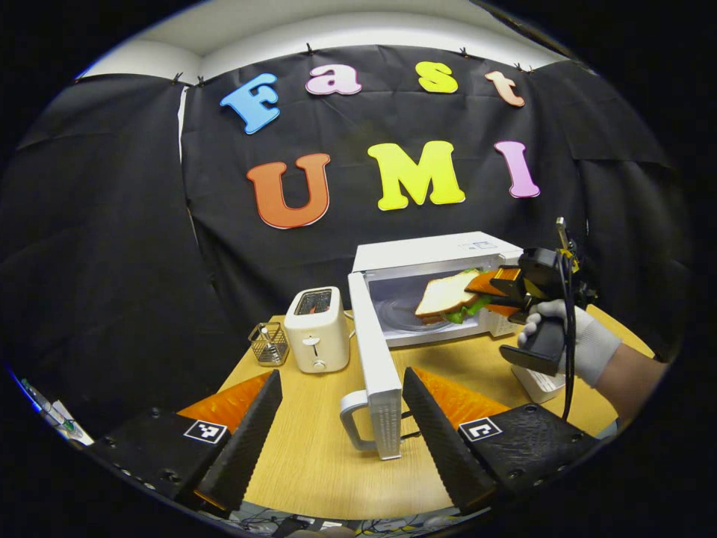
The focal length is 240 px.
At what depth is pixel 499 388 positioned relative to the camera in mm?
374

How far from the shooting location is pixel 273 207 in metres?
0.809

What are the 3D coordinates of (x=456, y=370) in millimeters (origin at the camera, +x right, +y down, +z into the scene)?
(226, 259, 466)

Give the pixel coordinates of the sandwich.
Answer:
(444, 297)

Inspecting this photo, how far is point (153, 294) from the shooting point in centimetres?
57.8

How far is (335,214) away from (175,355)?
33.24 inches

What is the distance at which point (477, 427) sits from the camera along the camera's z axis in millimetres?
66

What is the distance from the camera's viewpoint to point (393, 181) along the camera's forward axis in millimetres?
844

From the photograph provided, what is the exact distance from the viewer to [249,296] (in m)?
0.883

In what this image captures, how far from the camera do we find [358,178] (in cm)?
82.9

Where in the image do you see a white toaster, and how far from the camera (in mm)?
(317, 329), 472 mm

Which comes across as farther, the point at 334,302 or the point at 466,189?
the point at 466,189

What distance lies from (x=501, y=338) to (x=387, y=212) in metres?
0.627

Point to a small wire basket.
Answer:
(267, 342)

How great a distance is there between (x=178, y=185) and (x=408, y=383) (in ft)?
3.329

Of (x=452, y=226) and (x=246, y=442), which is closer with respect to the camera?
(x=246, y=442)

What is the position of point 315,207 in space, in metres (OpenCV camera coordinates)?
(-0.154, -0.255, 0.831)

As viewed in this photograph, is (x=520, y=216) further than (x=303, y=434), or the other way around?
(x=520, y=216)

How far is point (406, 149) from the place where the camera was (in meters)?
0.808

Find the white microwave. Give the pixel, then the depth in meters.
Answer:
(438, 258), 0.509 meters

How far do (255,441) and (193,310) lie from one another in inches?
34.48
